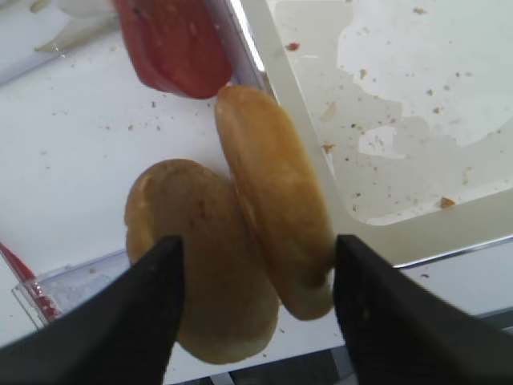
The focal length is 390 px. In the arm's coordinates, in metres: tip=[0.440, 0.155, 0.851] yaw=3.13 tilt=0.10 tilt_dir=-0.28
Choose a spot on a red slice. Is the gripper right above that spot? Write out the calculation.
Red slice: at (175, 48)
Going straight down, the gripper lands at: (260, 264)
Gap right in the picture: about -0.033 m
Gap up in the picture: about 0.062 m
Picture right, in the arm's axes = (cos(yaw), sin(yaw)) = (cos(3.13), sin(3.13)) = (-1.000, 0.012)
Picture up, in the arm's axes = (-sin(yaw), cos(yaw)) = (-0.012, -1.000)
Move = gap right * picture right + gap up * picture up = -0.033 * (-1.000, 0.012) + 0.062 * (-0.012, -1.000) = (0.032, -0.062) m
Goal = tip + move = (0.440, 0.155) + (0.032, -0.062) = (0.472, 0.093) m
Length of the move = sqrt(0.032^2 + (-0.062)^2) = 0.070 m
Lined up (within 0.02 m)? 0.070 >= 0.02, so no
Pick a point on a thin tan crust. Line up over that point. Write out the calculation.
Thin tan crust: at (179, 198)
Going straight down, the gripper lands at: (260, 264)
Gap right in the picture: about -0.030 m
Gap up in the picture: about 0.014 m
Picture right, in the arm's axes = (cos(yaw), sin(yaw)) = (cos(3.13), sin(3.13)) = (-1.000, 0.012)
Picture up, in the arm's axes = (-sin(yaw), cos(yaw)) = (-0.012, -1.000)
Move = gap right * picture right + gap up * picture up = -0.030 * (-1.000, 0.012) + 0.014 * (-0.012, -1.000) = (0.030, -0.014) m
Goal = tip + move = (0.440, 0.155) + (0.030, -0.014) = (0.470, 0.141) m
Length of the move = sqrt(0.030^2 + (-0.014)^2) = 0.033 m
Lined up to begin with (within 0.02 m)? 0.033 >= 0.02, so no
